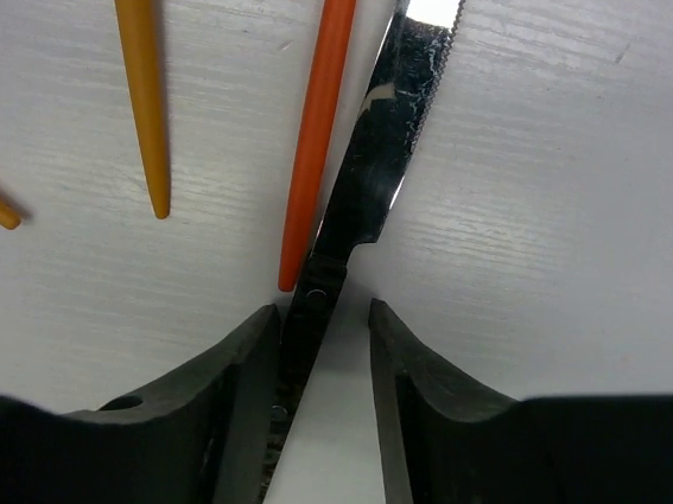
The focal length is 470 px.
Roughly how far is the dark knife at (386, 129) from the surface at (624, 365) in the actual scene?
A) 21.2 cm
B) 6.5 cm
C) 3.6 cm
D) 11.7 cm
D
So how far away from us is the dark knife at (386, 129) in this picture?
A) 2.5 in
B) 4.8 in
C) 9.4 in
B
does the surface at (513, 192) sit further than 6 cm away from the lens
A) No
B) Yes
B
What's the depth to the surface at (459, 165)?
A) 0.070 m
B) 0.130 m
B
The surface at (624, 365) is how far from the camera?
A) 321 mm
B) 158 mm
B
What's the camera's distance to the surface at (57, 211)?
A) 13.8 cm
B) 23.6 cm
A
